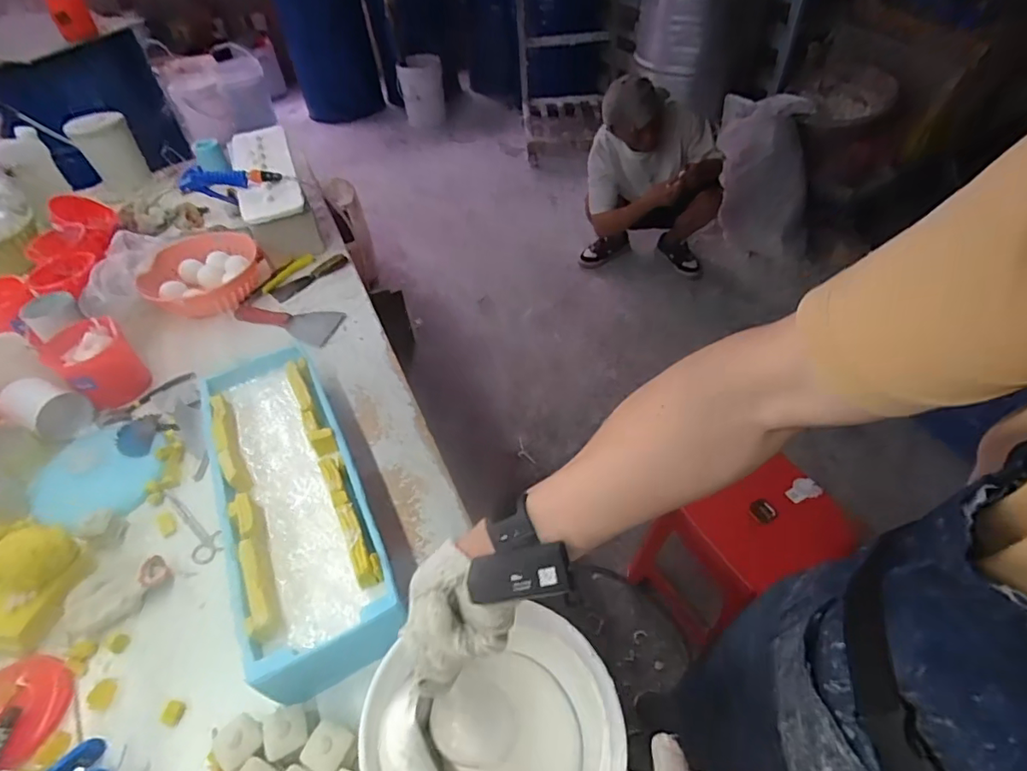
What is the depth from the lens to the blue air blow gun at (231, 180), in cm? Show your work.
Edges: (182, 174), (280, 181)
Real size across the line of sight: about 21.6 cm
Size in pixels = sqrt((280 - 182)^2 + (181 - 174)^2) = 98 px
Focal length: about 530 px
Depth = focal length * real size / size in pixels = 530 * 21.6 / 98 = 116.8 cm
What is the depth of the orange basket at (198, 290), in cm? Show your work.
Edges: (137, 291), (263, 259)
Real size across the line of sight: about 26.9 cm
Size in pixels = sqrt((263 - 137)^2 + (291 - 259)^2) = 130 px
Depth = focal length * real size / size in pixels = 530 * 26.9 / 130 = 109.7 cm
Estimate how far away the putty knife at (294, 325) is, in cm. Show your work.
Edges: (234, 313), (342, 323)
Real size across the line of sight: about 21.4 cm
Size in pixels = sqrt((342 - 234)^2 + (323 - 313)^2) = 108 px
Depth = focal length * real size / size in pixels = 530 * 21.4 / 108 = 105.0 cm
